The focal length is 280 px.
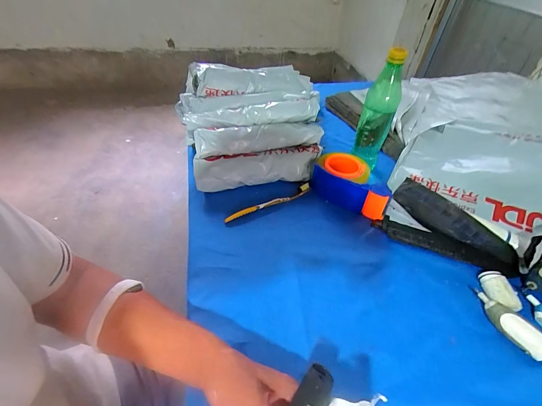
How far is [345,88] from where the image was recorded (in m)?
0.94

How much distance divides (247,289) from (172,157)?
4.698 feet

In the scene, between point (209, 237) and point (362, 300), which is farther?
point (209, 237)

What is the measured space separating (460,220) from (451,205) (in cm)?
2.9

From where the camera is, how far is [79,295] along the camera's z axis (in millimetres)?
348

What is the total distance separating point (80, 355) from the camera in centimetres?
40.5

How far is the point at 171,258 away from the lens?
3.839 feet

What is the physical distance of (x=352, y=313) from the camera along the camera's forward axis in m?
0.39

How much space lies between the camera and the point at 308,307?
1.296ft

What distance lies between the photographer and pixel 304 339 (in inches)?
14.28

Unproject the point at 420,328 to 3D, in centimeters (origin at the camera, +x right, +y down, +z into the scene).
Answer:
(20.0, 16.8, 37.8)

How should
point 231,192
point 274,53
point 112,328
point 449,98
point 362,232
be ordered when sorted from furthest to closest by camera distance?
point 274,53, point 449,98, point 231,192, point 362,232, point 112,328

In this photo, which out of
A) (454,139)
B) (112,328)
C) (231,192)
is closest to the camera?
(112,328)

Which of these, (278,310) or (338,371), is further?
(278,310)

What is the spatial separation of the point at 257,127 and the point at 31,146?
194.9 centimetres

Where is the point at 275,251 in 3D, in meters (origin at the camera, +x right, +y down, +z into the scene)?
(0.008, 0.080, 0.462)

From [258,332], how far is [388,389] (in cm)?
16.3

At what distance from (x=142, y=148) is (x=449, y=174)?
1.64 m

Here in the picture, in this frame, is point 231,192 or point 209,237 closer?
point 209,237

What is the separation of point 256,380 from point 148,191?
1327 mm

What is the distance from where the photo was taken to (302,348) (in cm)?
35.4

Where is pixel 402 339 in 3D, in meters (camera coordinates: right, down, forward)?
(0.169, 0.177, 0.364)

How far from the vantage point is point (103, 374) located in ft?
1.25
